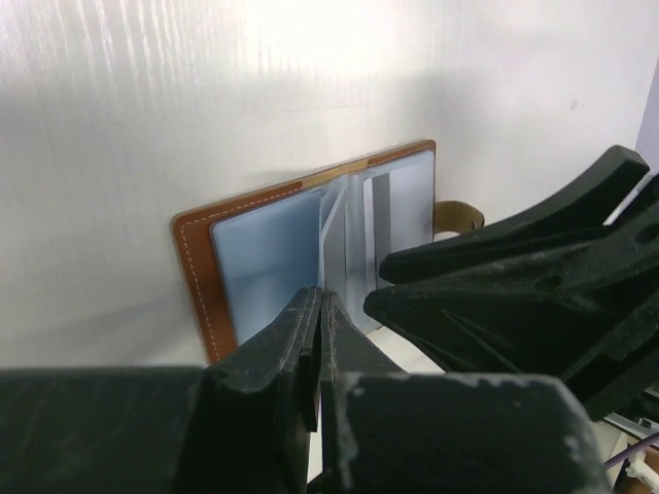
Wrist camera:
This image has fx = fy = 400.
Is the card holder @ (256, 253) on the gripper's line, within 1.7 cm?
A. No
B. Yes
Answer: A. No
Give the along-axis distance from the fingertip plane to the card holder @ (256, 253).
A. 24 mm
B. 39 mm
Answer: A. 24 mm
